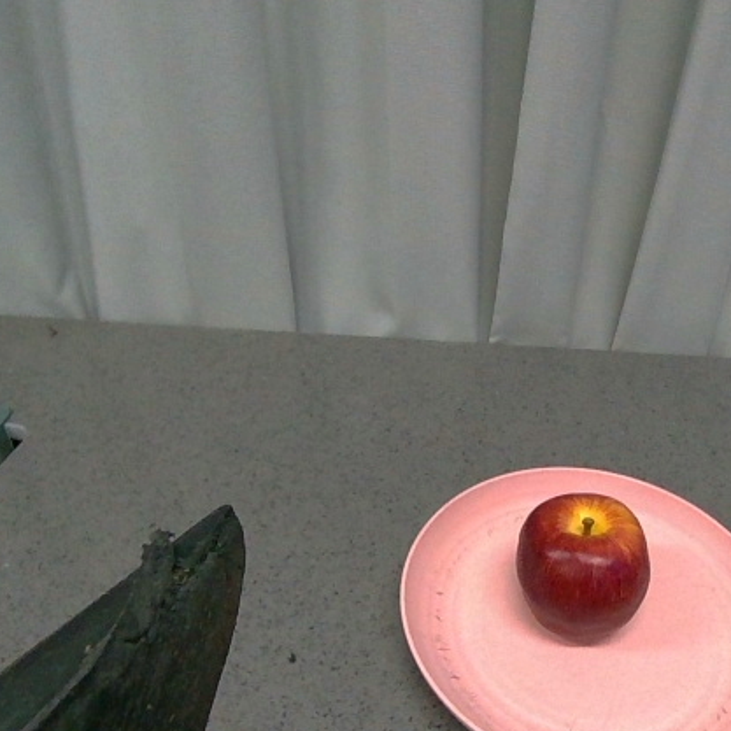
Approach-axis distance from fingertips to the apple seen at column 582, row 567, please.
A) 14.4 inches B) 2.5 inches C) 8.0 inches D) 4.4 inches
C)

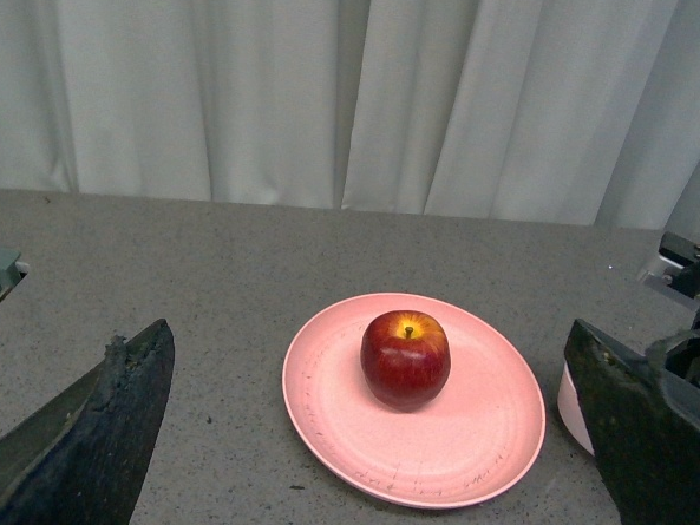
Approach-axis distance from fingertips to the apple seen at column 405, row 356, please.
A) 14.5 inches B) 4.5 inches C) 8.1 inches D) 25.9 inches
C)

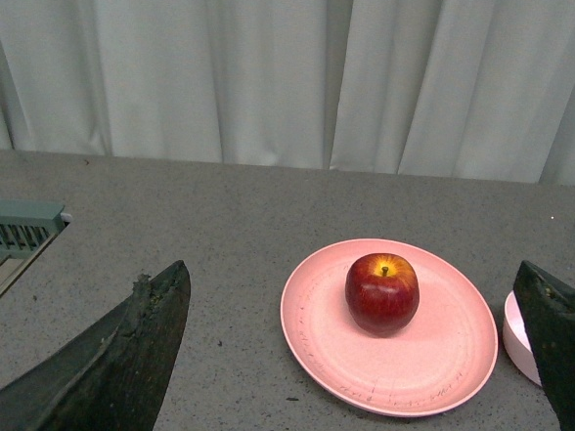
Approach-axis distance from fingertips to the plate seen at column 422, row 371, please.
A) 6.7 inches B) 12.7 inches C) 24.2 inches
A)

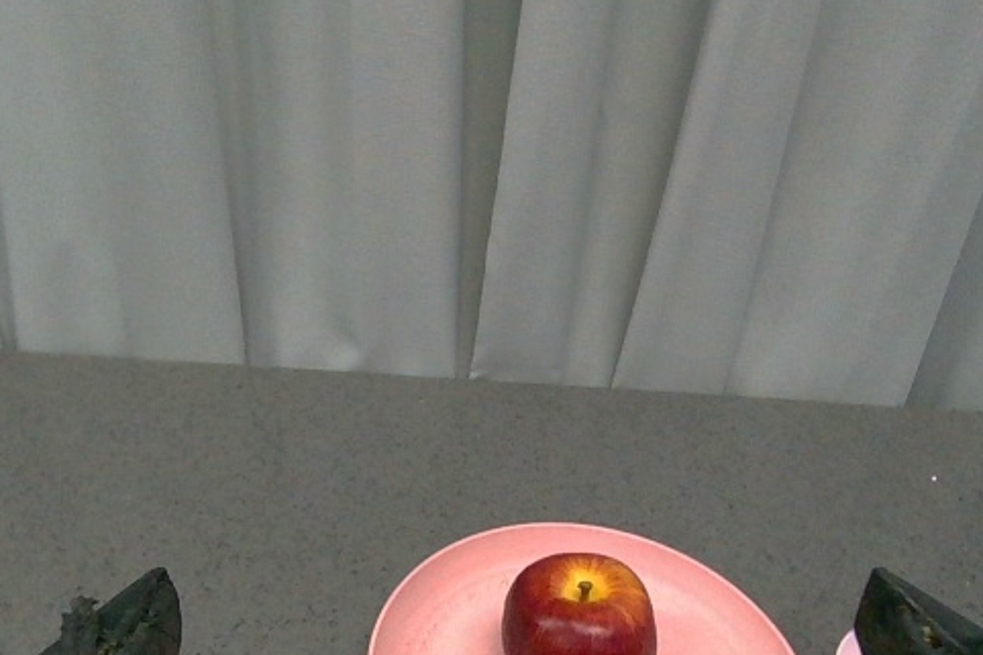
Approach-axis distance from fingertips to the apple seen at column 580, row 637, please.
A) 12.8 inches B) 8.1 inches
B)

